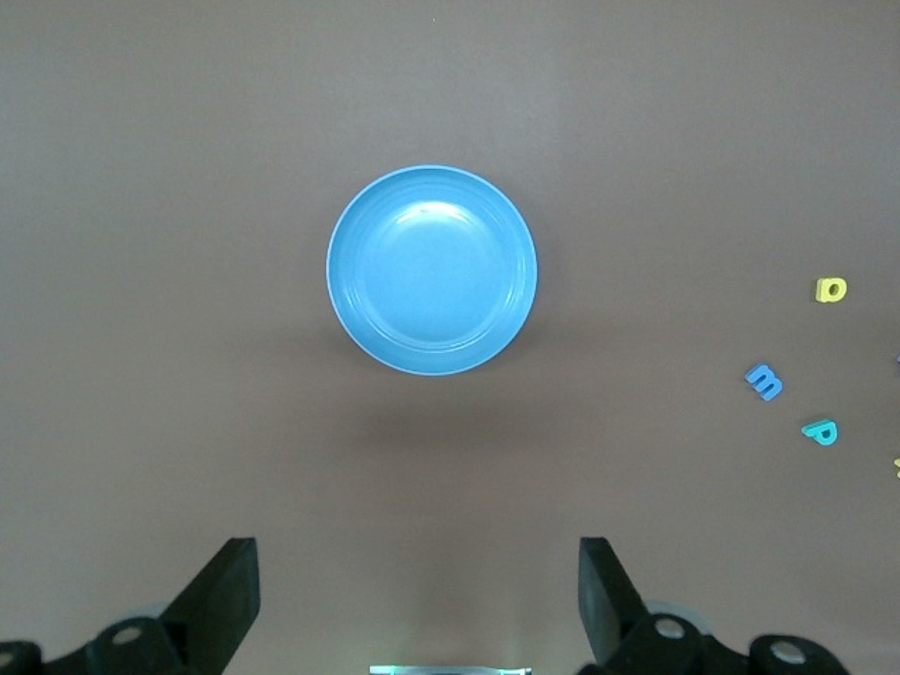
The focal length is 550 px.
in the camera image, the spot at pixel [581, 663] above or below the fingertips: below
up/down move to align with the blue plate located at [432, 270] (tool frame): 4 in up
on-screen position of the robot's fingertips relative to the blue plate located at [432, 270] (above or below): below
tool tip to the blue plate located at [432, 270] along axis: 15 in
